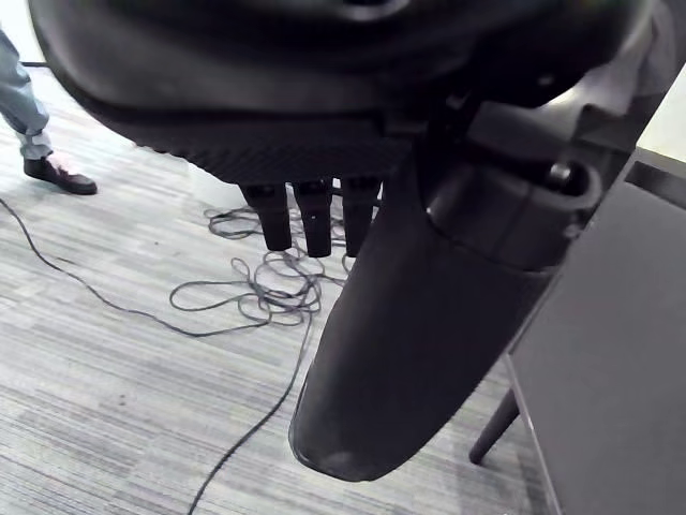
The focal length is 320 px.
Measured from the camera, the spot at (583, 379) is 41.2 cm away.
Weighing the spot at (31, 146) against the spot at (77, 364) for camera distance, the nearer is the spot at (77, 364).
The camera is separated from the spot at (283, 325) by 102.5 cm.
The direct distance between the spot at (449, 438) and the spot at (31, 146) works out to 187.7 cm.
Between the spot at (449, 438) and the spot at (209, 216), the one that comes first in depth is the spot at (449, 438).
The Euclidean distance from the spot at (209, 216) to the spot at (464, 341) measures 163.9 cm.
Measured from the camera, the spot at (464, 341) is 6.7 cm away.
